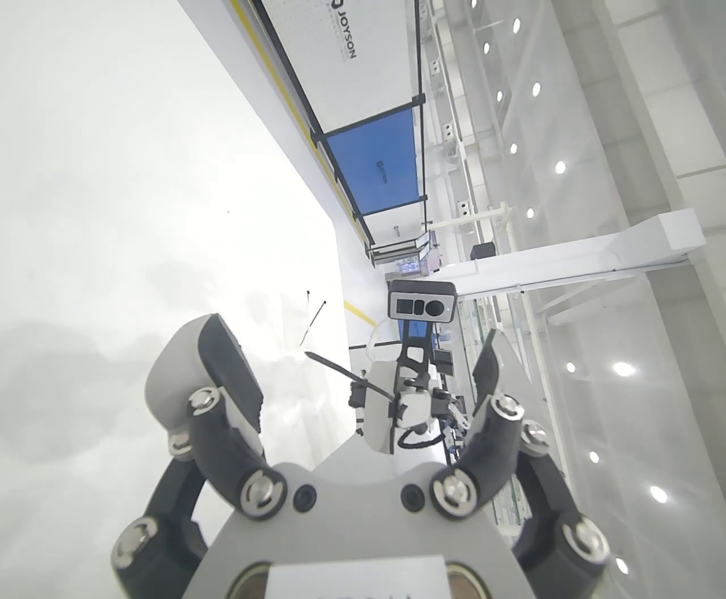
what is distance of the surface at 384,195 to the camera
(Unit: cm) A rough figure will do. approximately 319 cm
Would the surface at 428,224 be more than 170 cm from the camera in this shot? yes
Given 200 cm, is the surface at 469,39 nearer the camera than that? no
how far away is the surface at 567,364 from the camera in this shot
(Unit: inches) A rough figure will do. approximately 142 in
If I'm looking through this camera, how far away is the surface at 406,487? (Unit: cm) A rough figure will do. approximately 6 cm
